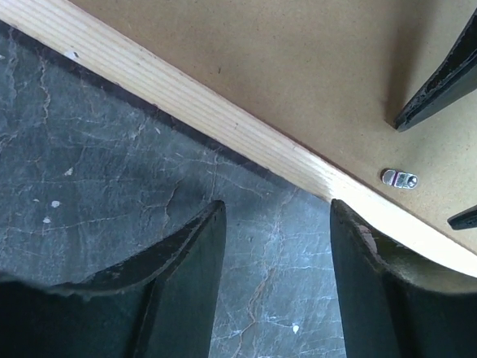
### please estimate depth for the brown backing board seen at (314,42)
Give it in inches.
Somewhere near 5.7 inches.

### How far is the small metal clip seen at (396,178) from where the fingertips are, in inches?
The fingertips are 2.6 inches from the small metal clip seen at (396,178).

